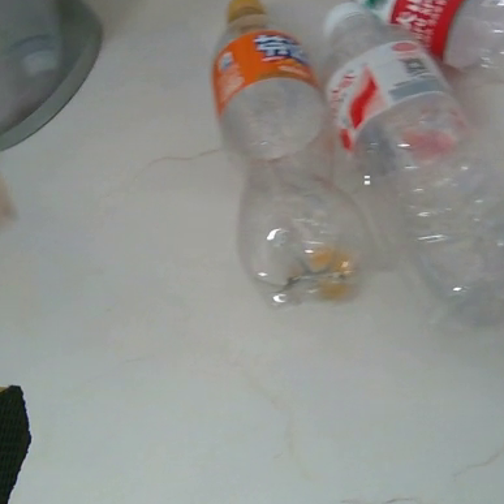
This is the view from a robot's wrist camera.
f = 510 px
**Question:** What move, in centimeters along the camera axes (x right, y up, z backward), would bring the gripper's fingertips exactly to the red-and-white bottle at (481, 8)?
**Answer:** 11.8, 16.0, -19.1

**Question:** Please determine the vector pointing from the gripper's fingertips to the paper label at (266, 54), with components in centimeters along the camera axes (x right, y up, z backward).
**Answer:** -0.3, 14.5, -22.4

